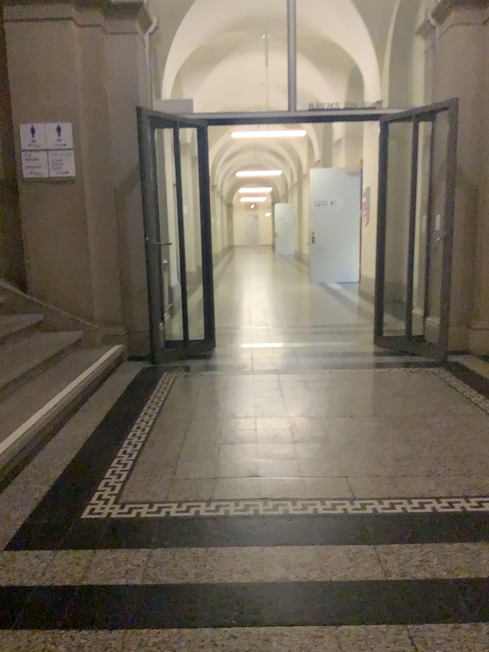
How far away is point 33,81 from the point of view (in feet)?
14.3

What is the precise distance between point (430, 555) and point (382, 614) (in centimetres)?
36

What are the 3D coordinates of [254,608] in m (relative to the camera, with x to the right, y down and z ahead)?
(0.03, 0.86, 1.61)

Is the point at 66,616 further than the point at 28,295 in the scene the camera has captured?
No

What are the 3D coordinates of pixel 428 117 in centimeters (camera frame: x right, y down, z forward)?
(157, -172, 459)

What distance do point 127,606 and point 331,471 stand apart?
1.18 m

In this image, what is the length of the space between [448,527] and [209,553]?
35.4 inches

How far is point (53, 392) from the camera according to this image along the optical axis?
3.32m

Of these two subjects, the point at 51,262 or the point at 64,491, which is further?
the point at 51,262

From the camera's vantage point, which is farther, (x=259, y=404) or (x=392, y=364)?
(x=392, y=364)

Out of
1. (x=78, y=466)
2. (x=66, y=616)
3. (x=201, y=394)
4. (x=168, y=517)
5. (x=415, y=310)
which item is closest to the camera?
(x=66, y=616)

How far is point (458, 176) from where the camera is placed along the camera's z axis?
475cm

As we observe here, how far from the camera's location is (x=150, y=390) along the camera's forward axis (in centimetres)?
387

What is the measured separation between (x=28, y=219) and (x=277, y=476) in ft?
10.7

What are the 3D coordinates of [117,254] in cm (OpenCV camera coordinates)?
(-112, -57, 478)

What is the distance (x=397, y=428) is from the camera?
304 cm

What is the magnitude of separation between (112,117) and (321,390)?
9.46 feet

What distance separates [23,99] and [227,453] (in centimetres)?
344

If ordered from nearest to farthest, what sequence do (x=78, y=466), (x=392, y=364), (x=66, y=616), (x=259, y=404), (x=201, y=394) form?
1. (x=66, y=616)
2. (x=78, y=466)
3. (x=259, y=404)
4. (x=201, y=394)
5. (x=392, y=364)

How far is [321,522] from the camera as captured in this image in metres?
2.07

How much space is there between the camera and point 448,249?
464cm

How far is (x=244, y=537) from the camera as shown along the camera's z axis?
1983mm

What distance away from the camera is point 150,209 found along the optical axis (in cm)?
443
